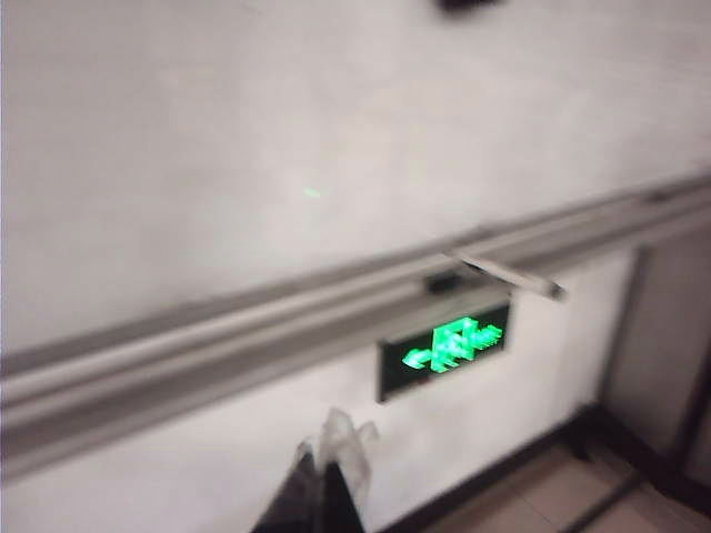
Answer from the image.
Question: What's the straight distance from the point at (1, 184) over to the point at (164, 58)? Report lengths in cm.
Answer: 12.2

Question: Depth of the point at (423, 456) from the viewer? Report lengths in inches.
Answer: 48.2

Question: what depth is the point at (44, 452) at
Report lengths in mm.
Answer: 309

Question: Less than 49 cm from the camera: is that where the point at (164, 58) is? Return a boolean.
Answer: true

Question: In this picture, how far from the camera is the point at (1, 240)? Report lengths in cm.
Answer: 30.6

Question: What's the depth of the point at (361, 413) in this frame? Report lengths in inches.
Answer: 40.1

